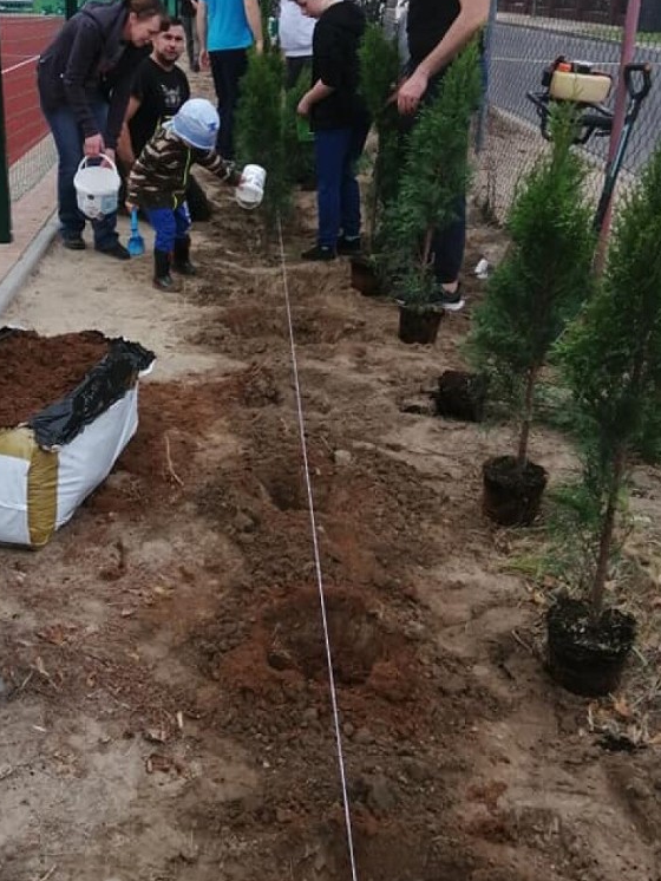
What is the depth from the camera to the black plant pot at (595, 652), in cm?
286.3
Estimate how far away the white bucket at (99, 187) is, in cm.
637.9
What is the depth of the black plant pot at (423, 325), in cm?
548.8
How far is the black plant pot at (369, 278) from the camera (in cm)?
632.0
